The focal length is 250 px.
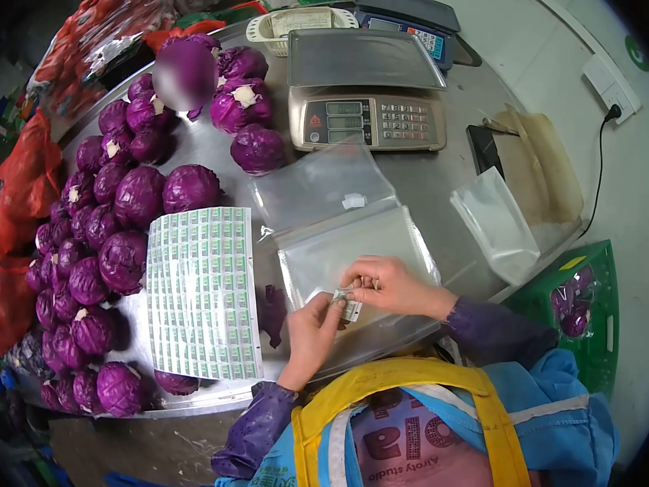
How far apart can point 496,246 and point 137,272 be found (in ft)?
2.42

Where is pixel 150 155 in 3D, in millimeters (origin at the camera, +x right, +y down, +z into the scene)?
(-414, -215, 470)

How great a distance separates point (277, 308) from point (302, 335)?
142mm

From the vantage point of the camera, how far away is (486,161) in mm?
879

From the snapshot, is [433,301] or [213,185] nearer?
[433,301]

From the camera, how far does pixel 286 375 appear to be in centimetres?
29.8

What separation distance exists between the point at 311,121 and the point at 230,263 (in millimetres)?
317

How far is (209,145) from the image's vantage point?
52.5 centimetres

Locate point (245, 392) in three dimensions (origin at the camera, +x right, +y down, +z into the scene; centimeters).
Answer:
(-15.2, 28.9, 40.8)

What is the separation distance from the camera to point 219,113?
0.41 metres

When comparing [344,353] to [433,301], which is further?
[344,353]

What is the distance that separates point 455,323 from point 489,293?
23.1 centimetres

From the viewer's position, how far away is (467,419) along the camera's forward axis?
153 millimetres

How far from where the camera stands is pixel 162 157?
1.689ft

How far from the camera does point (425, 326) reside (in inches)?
17.08

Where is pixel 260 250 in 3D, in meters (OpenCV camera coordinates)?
(-0.124, 0.013, 0.477)

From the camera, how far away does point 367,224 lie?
18.37 inches

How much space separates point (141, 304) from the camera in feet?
1.46

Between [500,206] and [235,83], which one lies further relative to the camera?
[500,206]

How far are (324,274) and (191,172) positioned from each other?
1.007ft

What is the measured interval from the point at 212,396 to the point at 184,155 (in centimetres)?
55.7
